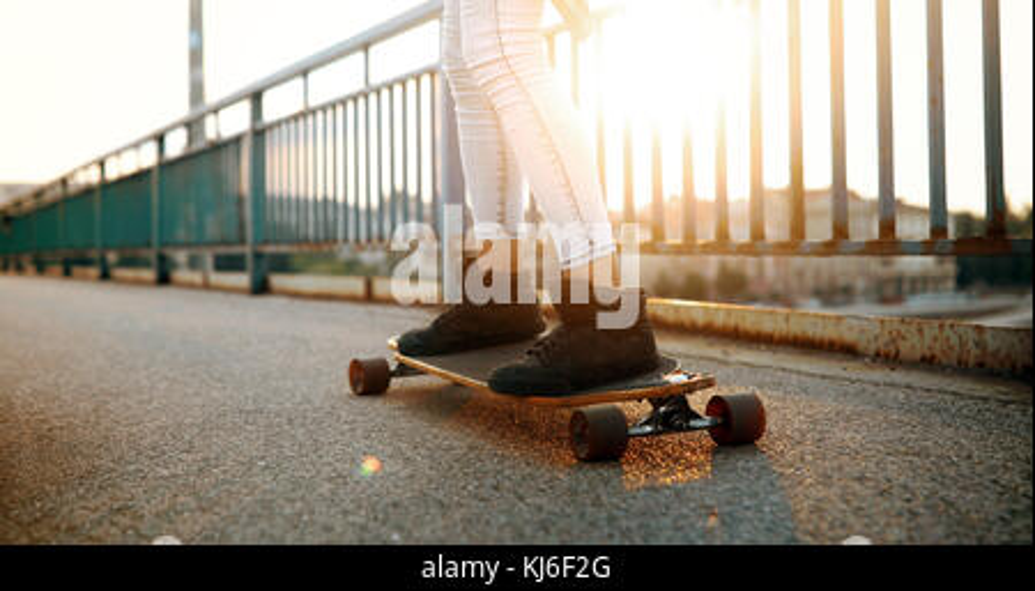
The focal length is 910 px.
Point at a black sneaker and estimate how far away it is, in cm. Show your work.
Location: (580, 355)
Opposite edges: (488, 382), (652, 332)
Size in pixels = √((652 − 488)² + (382 − 332)²) = 171 px
True size ≈ 23.1 cm
Distance = focal length × true size ÷ size in pixels = 910 × 23.1 ÷ 171 = 122.9 cm
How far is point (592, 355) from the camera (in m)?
1.22
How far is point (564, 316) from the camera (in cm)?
125.6
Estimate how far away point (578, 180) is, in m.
1.32
